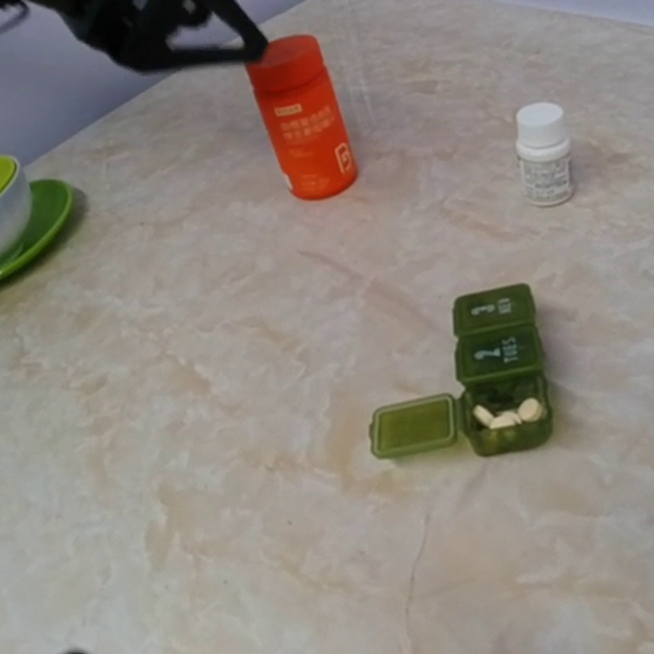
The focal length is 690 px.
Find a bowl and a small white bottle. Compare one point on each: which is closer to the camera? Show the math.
Bowl: pixel (3, 214), depth ≈ 47.9 cm
Small white bottle: pixel (544, 142), depth ≈ 40.5 cm
Depths: 40.5 < 47.9
Answer: small white bottle
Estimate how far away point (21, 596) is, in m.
0.307
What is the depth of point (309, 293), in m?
0.424
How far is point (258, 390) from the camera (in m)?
0.375
